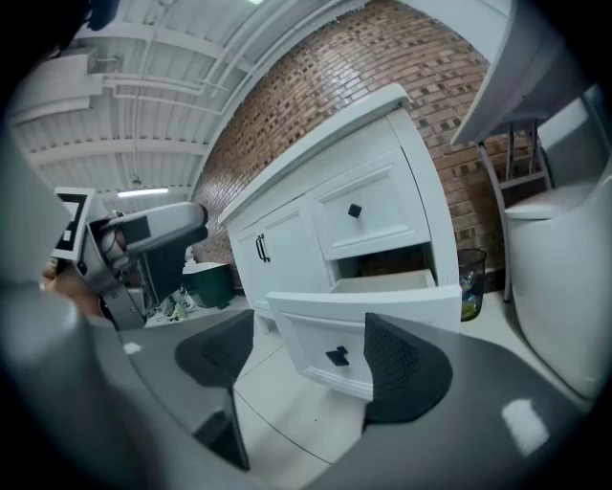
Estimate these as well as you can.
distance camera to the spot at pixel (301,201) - 43.4 cm
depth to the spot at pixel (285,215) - 49.0 cm
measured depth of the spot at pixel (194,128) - 166.6 cm
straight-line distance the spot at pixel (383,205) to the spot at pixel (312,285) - 33.2 cm
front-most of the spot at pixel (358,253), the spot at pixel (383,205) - the spot at pixel (383,205)
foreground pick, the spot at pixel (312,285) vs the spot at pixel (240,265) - the spot at pixel (312,285)
